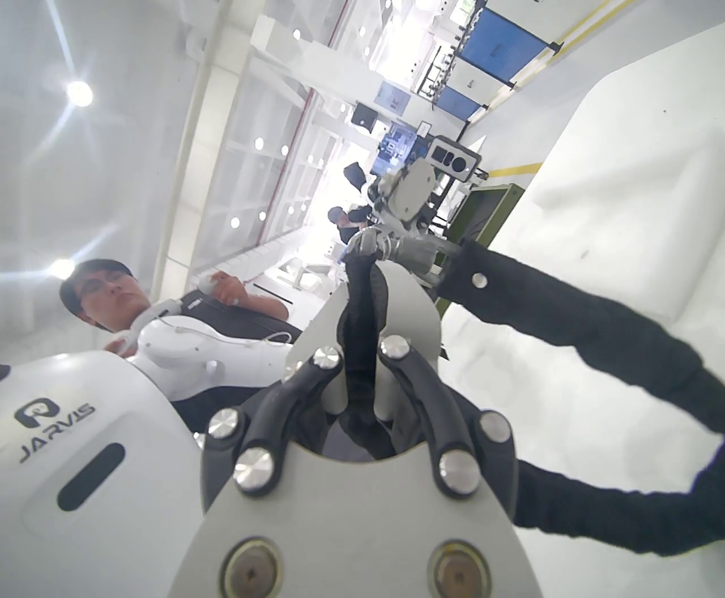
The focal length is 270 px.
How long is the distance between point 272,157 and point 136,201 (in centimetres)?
258.3

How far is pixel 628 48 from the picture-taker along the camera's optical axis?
67.60 inches

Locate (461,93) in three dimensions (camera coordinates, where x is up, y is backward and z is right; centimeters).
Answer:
(346.7, -471.5, 174.9)

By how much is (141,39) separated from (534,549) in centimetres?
463.0

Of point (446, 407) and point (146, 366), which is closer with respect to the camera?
point (446, 407)

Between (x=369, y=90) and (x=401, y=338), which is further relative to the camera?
(x=369, y=90)

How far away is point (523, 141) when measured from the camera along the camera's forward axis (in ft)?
9.710

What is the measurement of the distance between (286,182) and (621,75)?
6080 millimetres

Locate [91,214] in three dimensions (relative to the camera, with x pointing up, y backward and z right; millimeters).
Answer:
(880, -3070, -3300)

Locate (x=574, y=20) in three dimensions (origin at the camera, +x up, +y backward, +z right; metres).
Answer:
(2.836, -2.581, 2.235)

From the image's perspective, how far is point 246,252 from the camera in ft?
18.922

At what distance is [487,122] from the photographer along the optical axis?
184.37 inches

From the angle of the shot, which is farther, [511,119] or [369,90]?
[369,90]

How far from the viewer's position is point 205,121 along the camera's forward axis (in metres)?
3.719

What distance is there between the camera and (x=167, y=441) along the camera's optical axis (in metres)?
0.293

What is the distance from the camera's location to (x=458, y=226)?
3.423ft

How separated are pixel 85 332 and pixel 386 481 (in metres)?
4.626

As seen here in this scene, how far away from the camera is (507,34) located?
320.2 cm

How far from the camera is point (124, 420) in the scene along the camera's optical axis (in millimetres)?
267

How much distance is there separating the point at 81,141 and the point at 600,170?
427.8 centimetres

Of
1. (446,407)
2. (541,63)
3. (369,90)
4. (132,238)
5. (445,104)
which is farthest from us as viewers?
(445,104)

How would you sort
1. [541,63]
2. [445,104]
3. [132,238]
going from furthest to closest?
1. [445,104]
2. [132,238]
3. [541,63]

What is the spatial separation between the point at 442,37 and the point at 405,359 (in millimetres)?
6881
